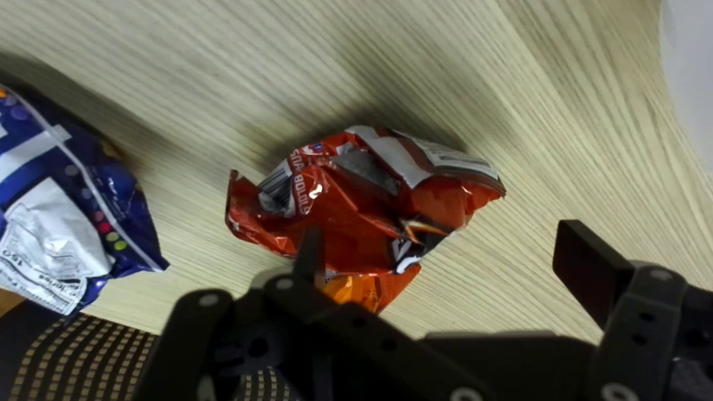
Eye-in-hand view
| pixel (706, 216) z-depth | 31 cm |
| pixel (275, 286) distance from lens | 11 cm |
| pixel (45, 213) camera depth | 20 cm |
